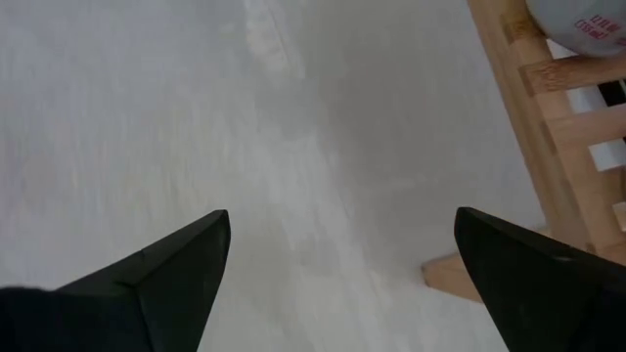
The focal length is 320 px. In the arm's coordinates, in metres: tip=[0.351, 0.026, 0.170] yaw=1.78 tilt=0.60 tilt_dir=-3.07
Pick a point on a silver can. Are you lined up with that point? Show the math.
Silver can: at (583, 23)
Going straight down, the gripper lands at: (307, 244)
Offset right in the image ≈ 0.101 m
Offset up in the image ≈ 0.085 m
Image right, in the arm's axes = (cos(yaw), sin(yaw)) = (cos(1.78), sin(1.78)) = (-0.208, 0.978)
Image up, in the arm's axes = (-sin(yaw), cos(yaw)) = (-0.978, -0.208)
Move = offset right × image right + offset up × image up = 0.101 × (-0.208, 0.978) + 0.085 × (-0.978, -0.208) = (-0.104, 0.081) m
Goal = tip + move = (0.351, 0.026) + (-0.104, 0.081) = (0.247, 0.107) m
Length of the move = √((-0.104)² + 0.081²) = 0.132 m
Lined up (within 0.02 m)? 0.132 ≥ 0.02, so no
